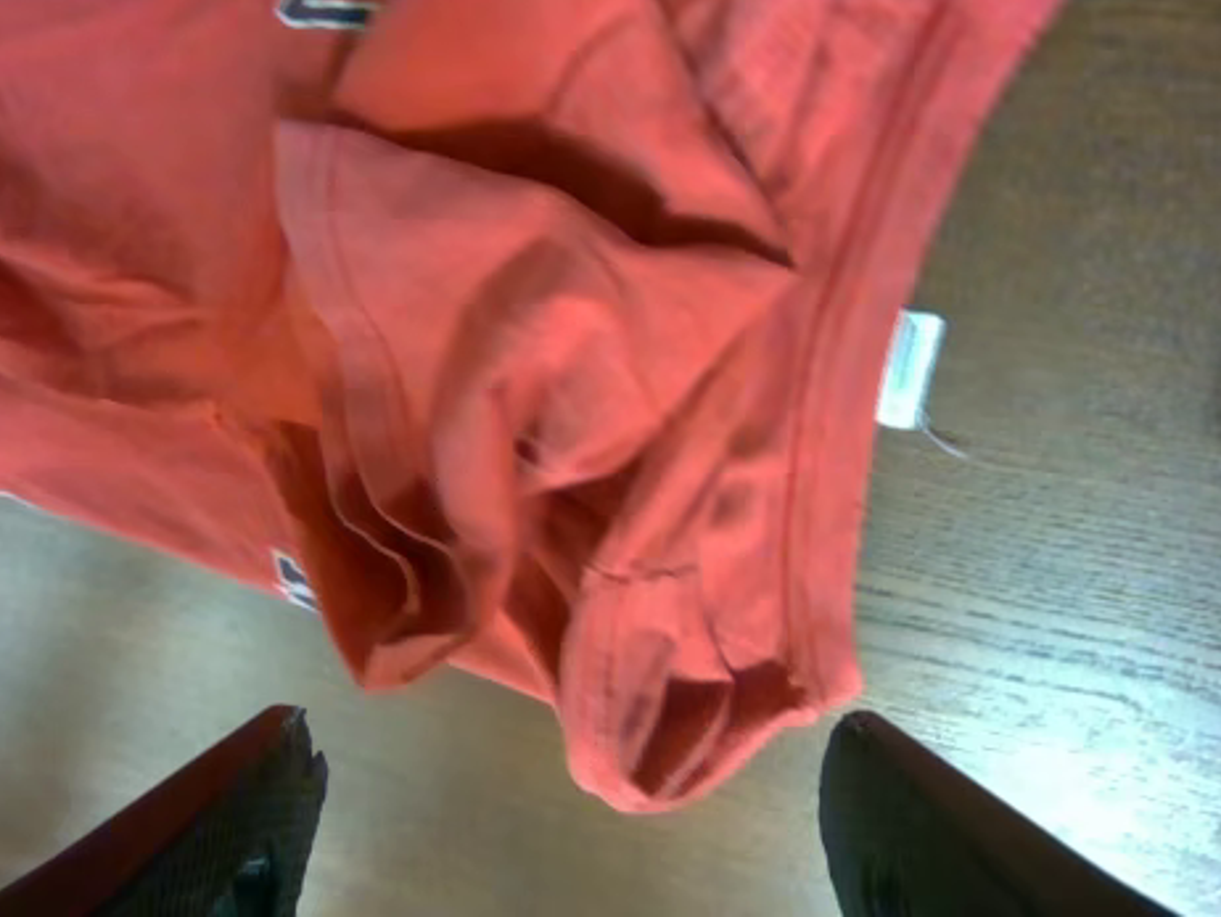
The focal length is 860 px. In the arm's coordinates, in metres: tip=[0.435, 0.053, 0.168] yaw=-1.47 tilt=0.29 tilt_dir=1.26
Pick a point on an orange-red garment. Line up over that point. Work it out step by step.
Orange-red garment: pixel (392, 284)
Spot straight below the gripper: (719, 399)
Error right in the image ≈ -0.092 m
Error up in the image ≈ 0.029 m
Image right, in the arm's axes = (cos(yaw), sin(yaw)) = (cos(-1.47), sin(-1.47)) = (0.101, -0.995)
Image up, in the arm's axes = (-sin(yaw), cos(yaw)) = (0.995, 0.101)
Move = error right × image right + error up × image up = -0.092 × (0.101, -0.995) + 0.029 × (0.995, 0.101) = (0.020, 0.094) m
Target = tip + move = (0.435, 0.053) + (0.020, 0.094) = (0.455, 0.147) m
Distance to move = √(0.020² + 0.094²) = 0.096 m
Lined up before the move (within 0.02 m)? 0.096 ≥ 0.02, so no
